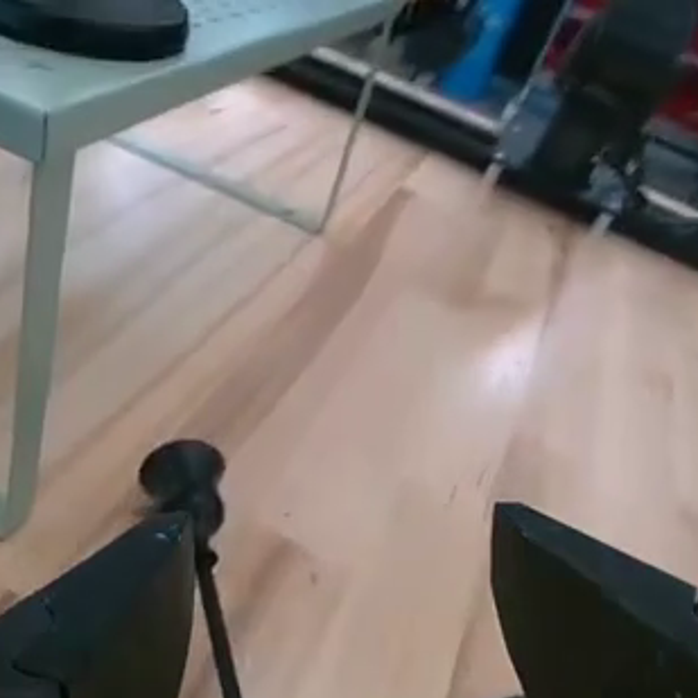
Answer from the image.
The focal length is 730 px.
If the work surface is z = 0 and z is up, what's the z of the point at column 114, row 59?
15.0 centimeters
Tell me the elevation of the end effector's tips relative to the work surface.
13.5 centimeters
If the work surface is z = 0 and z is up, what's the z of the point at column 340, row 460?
0.0 centimeters
